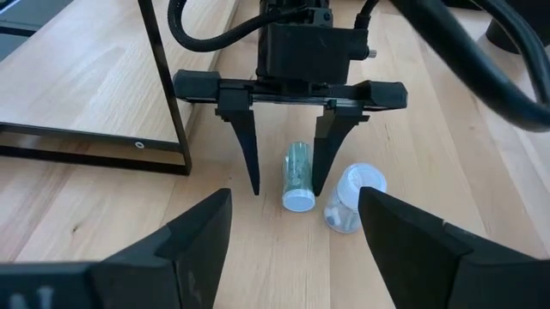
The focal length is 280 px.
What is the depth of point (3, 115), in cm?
23.0
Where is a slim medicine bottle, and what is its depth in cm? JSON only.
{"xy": [299, 175], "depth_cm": 23.9}
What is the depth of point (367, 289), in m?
0.210
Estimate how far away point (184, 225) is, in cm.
7.3
